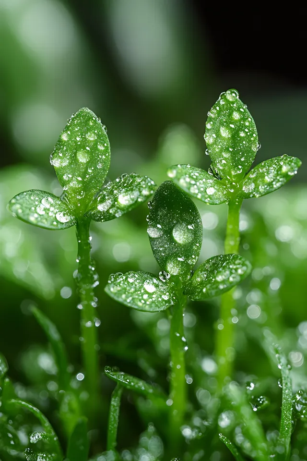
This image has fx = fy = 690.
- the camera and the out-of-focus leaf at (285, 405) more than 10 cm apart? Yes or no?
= No
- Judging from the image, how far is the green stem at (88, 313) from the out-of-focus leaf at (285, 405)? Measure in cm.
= 2.2
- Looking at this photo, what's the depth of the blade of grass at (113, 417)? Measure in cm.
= 6.8
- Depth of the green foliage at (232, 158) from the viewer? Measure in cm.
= 7.0
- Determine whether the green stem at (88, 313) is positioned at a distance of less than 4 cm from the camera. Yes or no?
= No
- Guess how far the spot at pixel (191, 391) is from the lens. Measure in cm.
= 8.4
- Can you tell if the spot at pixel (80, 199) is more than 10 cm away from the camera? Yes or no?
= No
